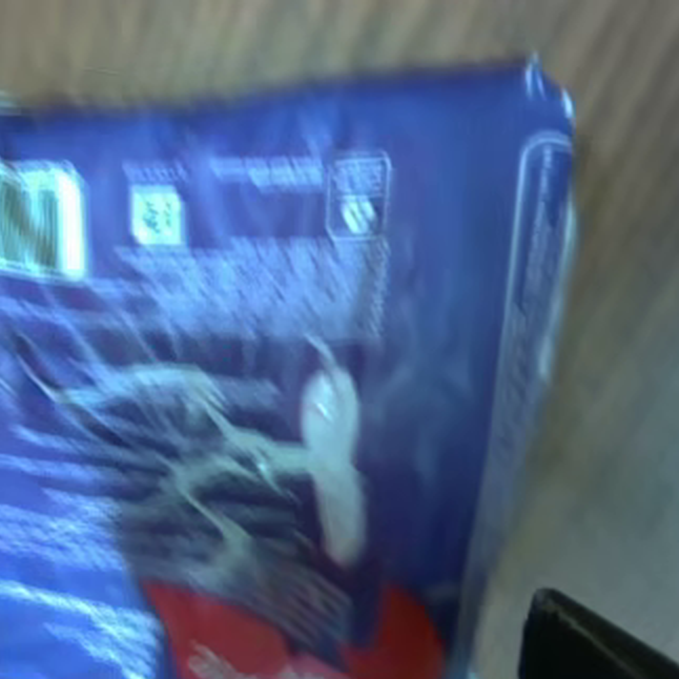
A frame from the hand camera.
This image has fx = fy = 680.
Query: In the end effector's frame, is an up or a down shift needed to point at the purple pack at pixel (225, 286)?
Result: up
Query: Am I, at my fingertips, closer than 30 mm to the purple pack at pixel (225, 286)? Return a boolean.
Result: false
